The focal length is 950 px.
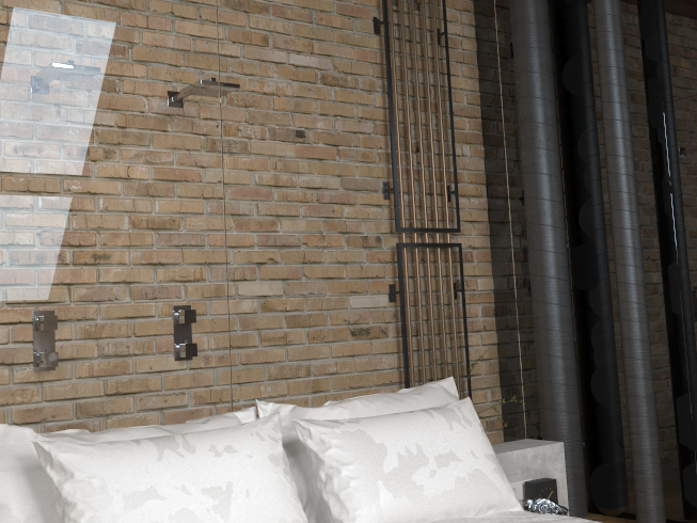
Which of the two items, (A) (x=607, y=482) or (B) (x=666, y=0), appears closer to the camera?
(B) (x=666, y=0)

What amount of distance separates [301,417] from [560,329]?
2117 mm

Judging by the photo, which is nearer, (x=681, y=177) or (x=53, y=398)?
(x=53, y=398)

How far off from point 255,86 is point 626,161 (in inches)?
77.1

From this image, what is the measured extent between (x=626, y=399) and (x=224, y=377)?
7.72 feet

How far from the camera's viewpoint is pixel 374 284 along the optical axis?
3668 millimetres

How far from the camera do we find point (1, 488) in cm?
250

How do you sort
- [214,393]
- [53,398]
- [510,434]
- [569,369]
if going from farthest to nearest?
[569,369] > [510,434] > [214,393] > [53,398]

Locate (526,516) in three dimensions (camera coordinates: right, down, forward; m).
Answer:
(0.56, 0.80, 3.02)

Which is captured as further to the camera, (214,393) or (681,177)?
(681,177)

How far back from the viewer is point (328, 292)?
354cm

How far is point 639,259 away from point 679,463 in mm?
983

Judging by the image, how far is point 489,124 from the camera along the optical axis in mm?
4110

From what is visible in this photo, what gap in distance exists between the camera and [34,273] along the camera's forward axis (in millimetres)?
2913

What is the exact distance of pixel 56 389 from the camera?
293cm

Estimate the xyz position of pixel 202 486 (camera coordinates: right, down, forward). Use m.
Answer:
(-0.38, 0.59, 2.53)

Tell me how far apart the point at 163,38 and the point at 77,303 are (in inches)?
37.4

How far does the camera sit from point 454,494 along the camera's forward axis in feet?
9.72

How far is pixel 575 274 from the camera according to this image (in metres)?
4.99

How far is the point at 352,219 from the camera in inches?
143

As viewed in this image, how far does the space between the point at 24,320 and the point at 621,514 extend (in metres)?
3.20

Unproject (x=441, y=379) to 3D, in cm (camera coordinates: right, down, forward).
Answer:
(37, 47, 382)

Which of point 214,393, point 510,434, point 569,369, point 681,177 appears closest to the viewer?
point 214,393
